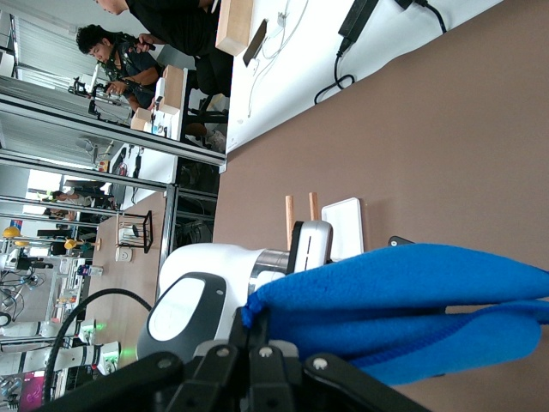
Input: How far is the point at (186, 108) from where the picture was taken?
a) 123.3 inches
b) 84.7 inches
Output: b
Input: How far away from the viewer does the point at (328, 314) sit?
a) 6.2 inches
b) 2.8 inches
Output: a
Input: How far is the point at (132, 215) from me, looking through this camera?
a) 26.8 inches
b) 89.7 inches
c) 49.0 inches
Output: b
